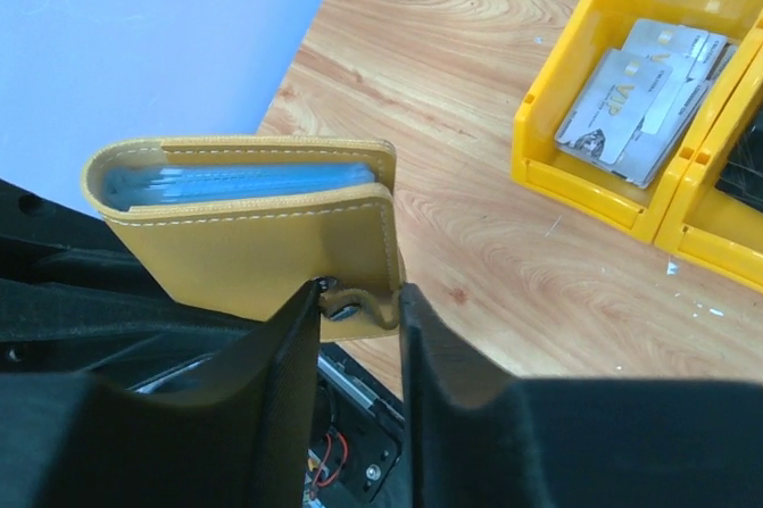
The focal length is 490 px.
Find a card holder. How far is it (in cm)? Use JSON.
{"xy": [231, 249], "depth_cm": 12.2}
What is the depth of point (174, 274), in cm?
13.4
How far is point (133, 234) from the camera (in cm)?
11.2
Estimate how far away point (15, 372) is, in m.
0.15
